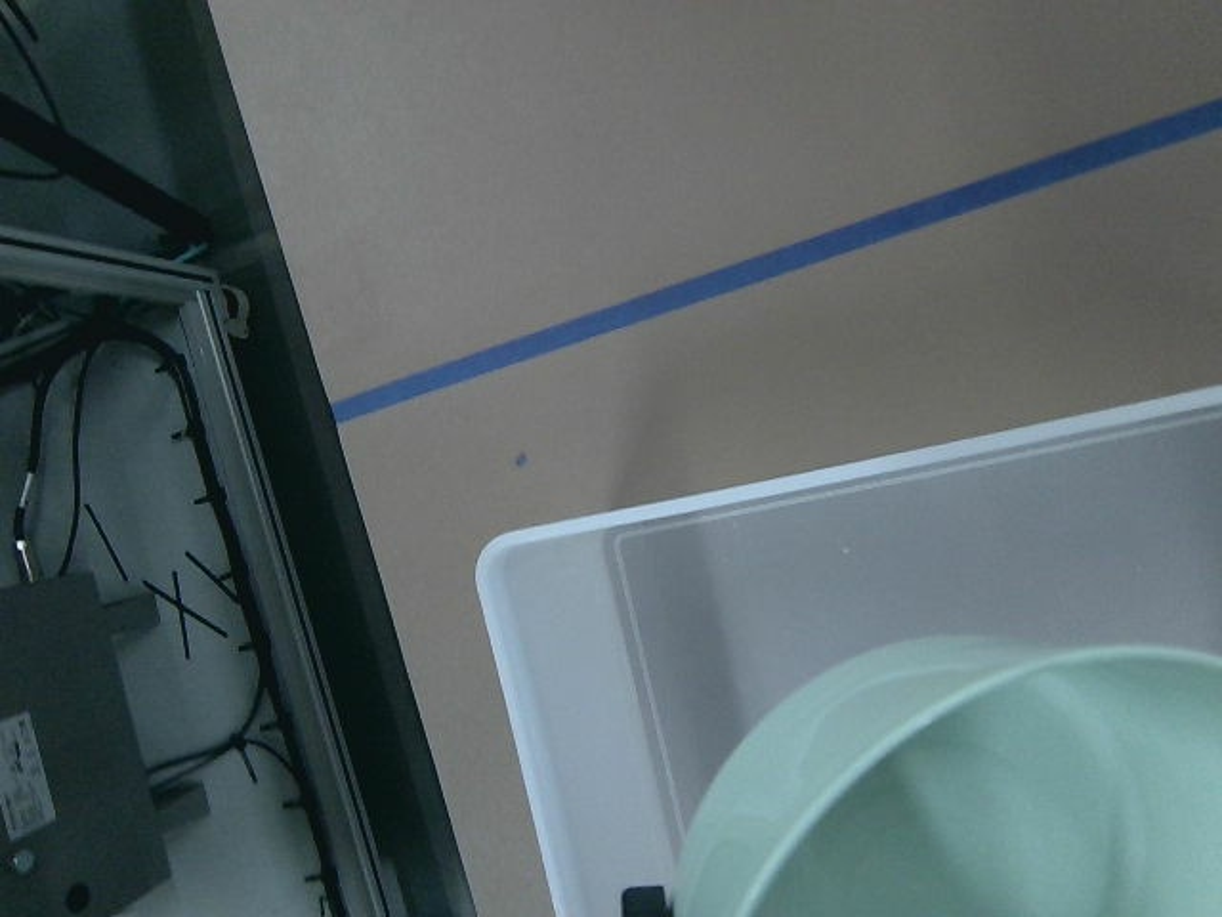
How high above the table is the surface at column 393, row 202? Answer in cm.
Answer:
0.0
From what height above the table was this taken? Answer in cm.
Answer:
35.3
